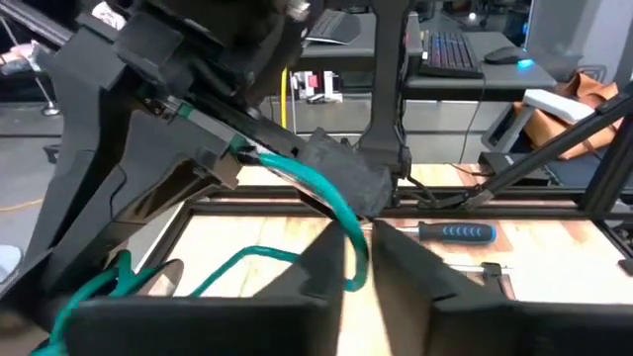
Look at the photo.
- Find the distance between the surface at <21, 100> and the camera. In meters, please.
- Close to 3.653 meters.
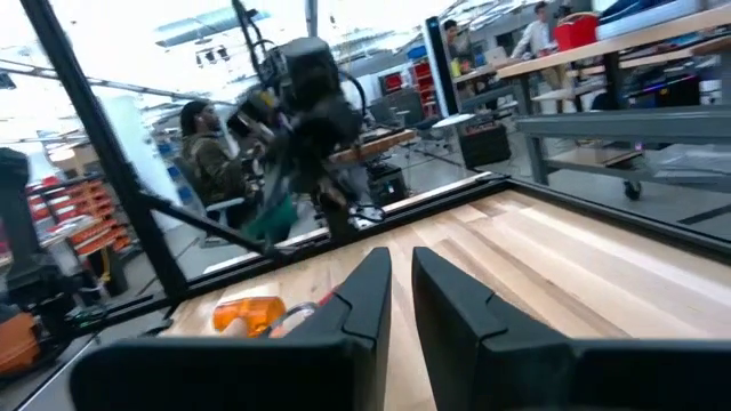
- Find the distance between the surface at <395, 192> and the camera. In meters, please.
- Close to 2.913 meters.
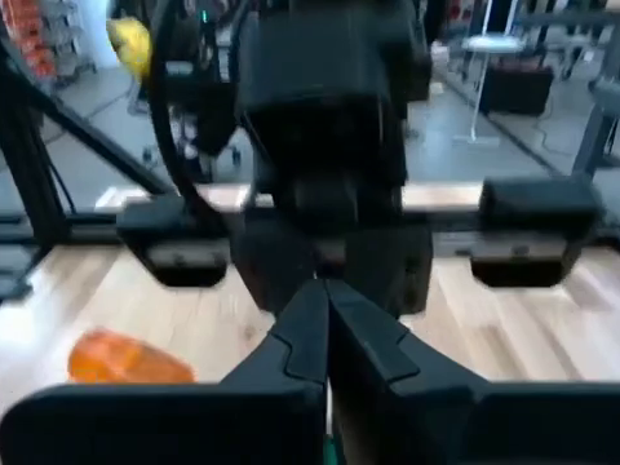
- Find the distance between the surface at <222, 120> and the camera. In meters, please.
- Close to 2.390 meters.
